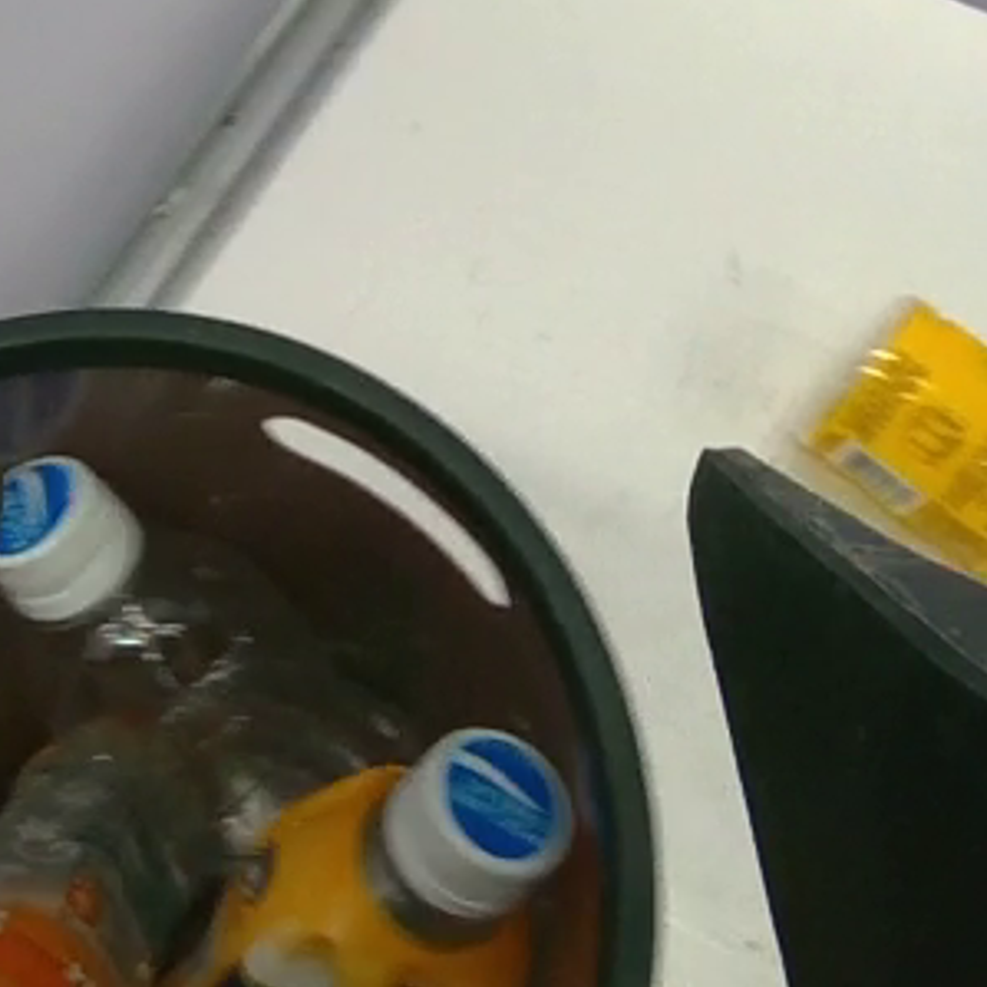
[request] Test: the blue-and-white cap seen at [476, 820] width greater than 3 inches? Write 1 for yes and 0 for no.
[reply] 0
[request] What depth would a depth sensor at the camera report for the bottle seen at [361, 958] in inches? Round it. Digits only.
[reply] 10
